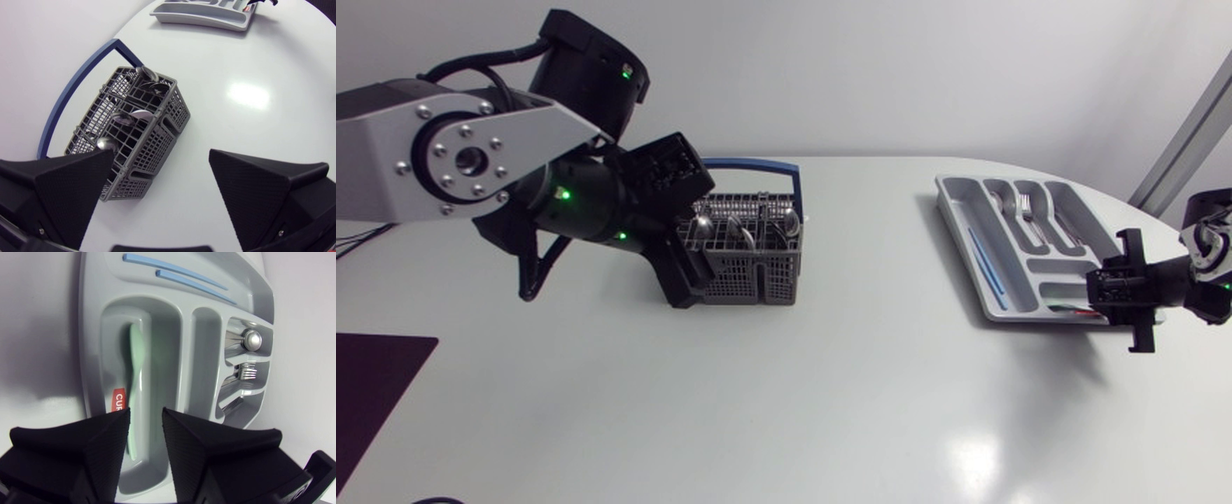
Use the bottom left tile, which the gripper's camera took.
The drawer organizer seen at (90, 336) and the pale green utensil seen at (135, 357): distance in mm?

47mm.

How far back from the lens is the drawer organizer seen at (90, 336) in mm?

77mm.

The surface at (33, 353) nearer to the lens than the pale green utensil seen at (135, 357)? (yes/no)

Yes.

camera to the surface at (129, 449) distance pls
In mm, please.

154mm.

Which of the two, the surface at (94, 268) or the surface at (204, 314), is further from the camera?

The surface at (204, 314).

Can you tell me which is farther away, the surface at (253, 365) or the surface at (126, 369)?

The surface at (253, 365).

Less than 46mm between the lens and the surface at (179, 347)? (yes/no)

No.

